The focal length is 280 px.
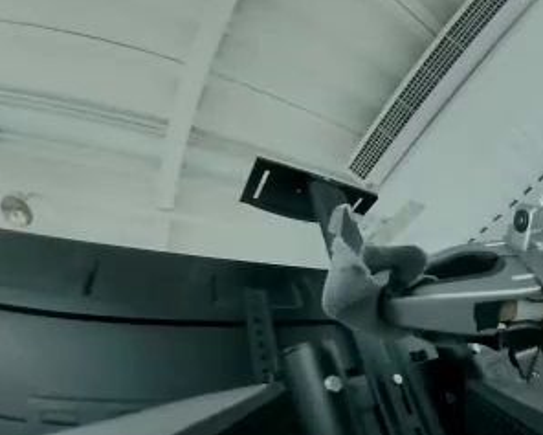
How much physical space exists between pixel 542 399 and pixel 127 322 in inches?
14.59

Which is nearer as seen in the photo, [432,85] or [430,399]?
[430,399]

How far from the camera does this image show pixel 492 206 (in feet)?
8.154

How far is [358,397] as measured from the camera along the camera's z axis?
23.4 cm

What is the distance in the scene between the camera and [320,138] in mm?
1710

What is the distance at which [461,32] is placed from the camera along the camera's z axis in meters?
0.976

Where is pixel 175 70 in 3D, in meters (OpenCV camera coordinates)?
(-0.496, -0.700, 1.357)

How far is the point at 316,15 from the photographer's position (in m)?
1.203

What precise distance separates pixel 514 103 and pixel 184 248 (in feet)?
8.241

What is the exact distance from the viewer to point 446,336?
143 mm

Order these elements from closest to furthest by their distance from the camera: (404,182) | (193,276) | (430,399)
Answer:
(430,399)
(193,276)
(404,182)

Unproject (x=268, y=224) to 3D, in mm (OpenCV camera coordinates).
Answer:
(-23, 55, 2192)

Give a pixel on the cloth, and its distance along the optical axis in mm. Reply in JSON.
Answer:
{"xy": [365, 270], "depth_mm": 143}

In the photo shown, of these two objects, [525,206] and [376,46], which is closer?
[525,206]

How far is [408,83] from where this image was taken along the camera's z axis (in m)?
1.220

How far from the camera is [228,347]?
32.6cm

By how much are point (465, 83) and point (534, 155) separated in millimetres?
1758

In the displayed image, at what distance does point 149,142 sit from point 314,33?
1.032m
